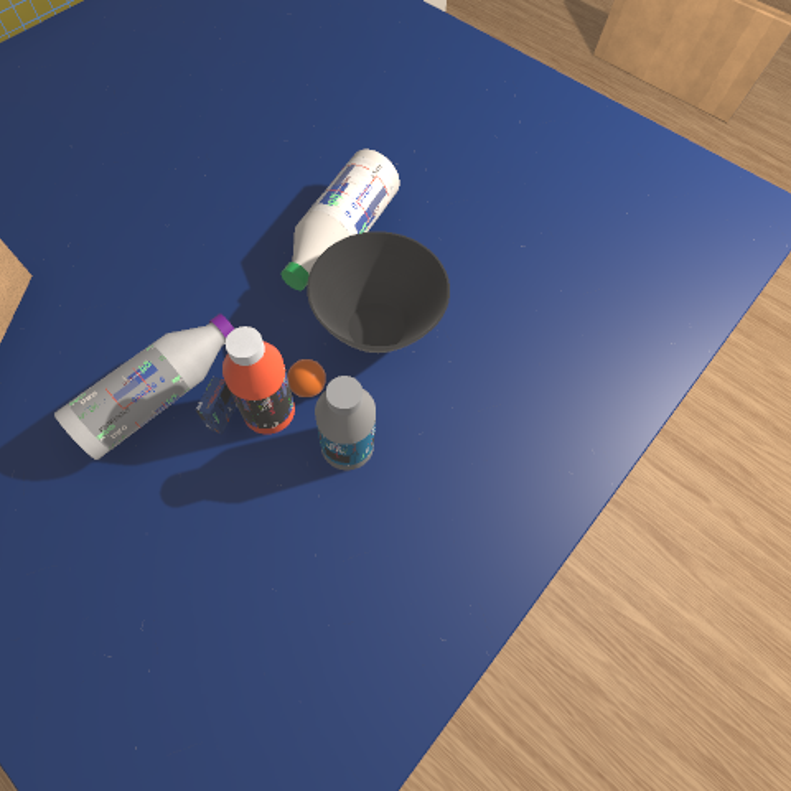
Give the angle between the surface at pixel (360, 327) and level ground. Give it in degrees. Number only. 0
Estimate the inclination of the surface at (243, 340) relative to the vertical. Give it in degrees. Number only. 90
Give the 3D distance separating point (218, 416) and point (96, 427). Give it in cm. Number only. 11
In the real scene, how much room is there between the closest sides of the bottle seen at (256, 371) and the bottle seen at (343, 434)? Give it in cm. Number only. 4
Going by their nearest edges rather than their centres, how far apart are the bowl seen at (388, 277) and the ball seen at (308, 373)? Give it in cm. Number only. 3
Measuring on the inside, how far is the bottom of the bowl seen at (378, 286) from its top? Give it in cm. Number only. 7
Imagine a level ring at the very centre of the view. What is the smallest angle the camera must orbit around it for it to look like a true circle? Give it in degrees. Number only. 26
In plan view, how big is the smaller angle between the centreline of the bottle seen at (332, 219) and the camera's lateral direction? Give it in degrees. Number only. 62
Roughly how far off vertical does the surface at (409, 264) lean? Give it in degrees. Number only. 26
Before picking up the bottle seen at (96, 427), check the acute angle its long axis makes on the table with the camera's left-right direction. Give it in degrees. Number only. 45
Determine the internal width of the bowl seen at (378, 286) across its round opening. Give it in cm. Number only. 14
